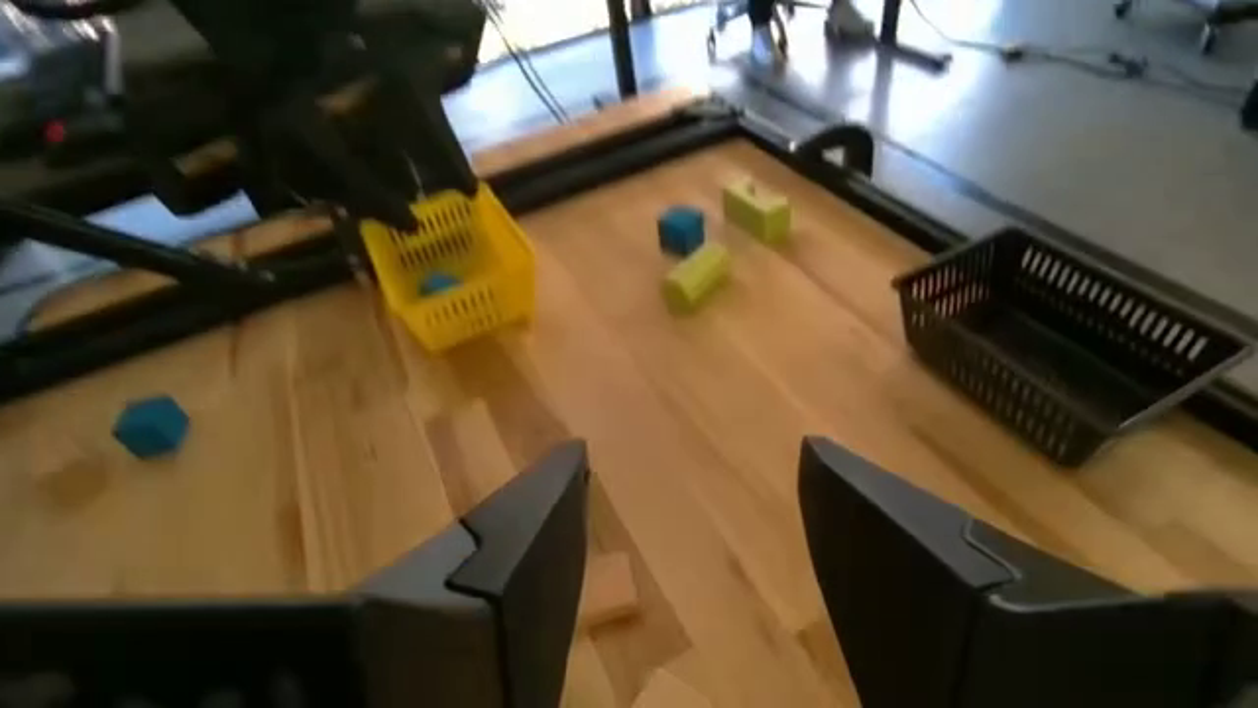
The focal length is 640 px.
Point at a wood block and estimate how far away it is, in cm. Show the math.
Location: (612, 587)
Edge pixels: (596, 556), (612, 621)
Span in pixels = sqrt((612 - 596)^2 + (621 - 556)^2) = 67 px
Physical span: about 3.5 cm
Depth = focal length * physical span / span in pixels = 640 * 3.5 / 67 = 33.4 cm
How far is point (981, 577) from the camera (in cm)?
6.1
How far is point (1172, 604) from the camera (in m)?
0.039
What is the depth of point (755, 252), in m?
0.549
